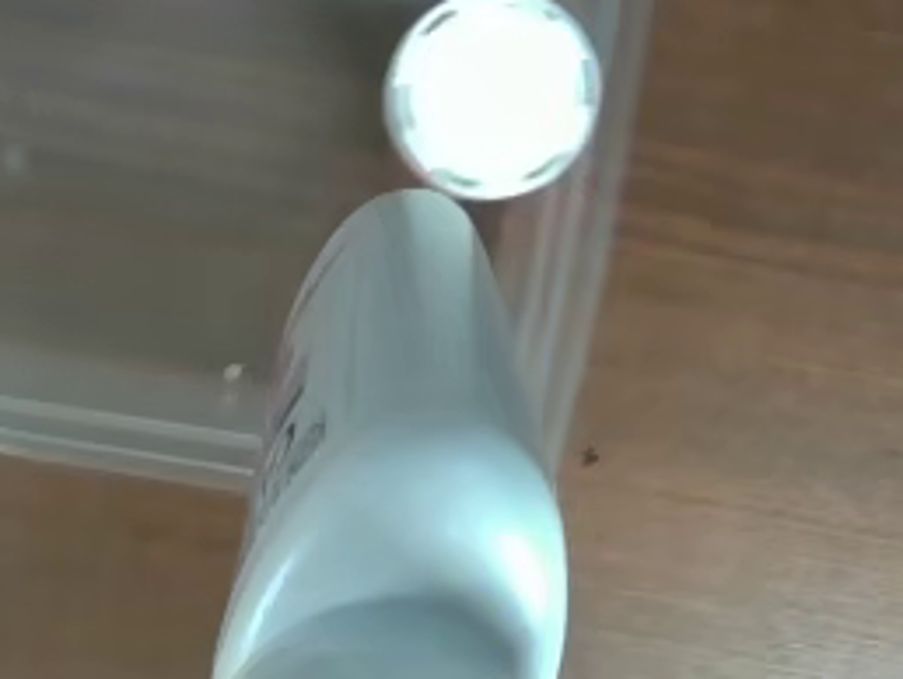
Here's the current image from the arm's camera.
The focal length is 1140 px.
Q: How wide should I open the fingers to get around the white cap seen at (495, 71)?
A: It's about 0.036 m across.
